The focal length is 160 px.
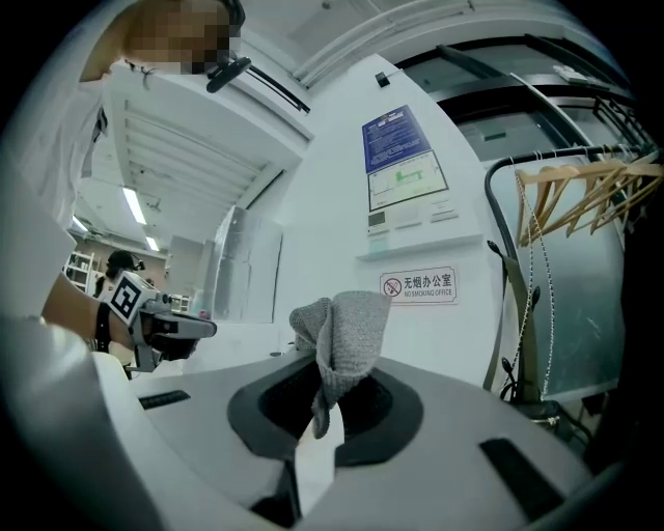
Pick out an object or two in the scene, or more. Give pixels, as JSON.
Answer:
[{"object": "cloth", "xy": [337, 338]}]

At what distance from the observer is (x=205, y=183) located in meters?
1.69

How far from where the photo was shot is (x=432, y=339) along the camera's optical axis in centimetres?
39.4

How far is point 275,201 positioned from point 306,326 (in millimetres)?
1566

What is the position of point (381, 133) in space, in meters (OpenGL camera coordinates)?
(0.263, 0.722, -0.678)

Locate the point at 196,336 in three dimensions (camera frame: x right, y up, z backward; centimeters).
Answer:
(-22.7, -11.8, -19.7)

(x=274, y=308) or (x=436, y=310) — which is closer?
(x=436, y=310)

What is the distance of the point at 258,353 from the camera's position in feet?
2.40

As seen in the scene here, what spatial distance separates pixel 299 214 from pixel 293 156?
0.69 meters

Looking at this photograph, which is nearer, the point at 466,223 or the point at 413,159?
the point at 466,223

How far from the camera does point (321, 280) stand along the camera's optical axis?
0.75 m

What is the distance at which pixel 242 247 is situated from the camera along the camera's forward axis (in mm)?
846

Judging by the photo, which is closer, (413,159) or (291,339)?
(413,159)

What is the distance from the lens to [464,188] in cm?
38.5

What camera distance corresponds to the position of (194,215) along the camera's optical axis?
217.6 centimetres

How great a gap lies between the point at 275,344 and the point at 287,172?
155.1 cm

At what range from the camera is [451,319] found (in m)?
0.38

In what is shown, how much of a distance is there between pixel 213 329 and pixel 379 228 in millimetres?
560
